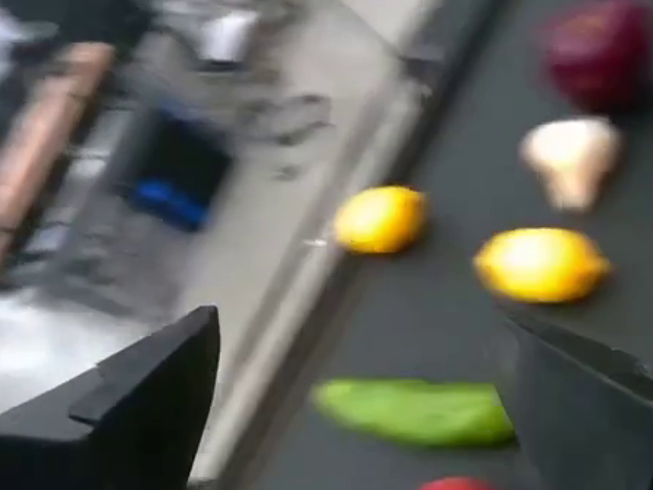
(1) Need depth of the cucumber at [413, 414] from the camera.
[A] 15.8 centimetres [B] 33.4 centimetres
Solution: B
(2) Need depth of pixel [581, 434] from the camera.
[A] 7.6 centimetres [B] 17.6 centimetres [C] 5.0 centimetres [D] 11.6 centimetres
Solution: A
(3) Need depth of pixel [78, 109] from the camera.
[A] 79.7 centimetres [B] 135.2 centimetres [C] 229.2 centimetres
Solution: C
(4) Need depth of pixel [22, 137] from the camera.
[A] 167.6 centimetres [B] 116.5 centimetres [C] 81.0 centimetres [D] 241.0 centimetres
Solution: D
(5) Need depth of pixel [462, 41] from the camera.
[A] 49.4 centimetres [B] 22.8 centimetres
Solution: A
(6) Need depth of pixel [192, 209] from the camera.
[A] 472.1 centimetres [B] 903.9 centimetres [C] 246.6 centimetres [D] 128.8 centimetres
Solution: C
